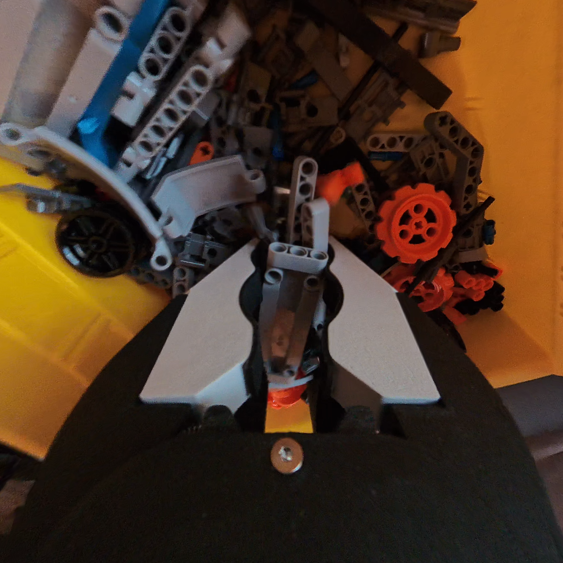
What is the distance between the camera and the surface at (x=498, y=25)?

8.2 centimetres

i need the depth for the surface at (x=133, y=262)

12.4 centimetres

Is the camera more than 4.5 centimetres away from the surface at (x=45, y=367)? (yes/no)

yes

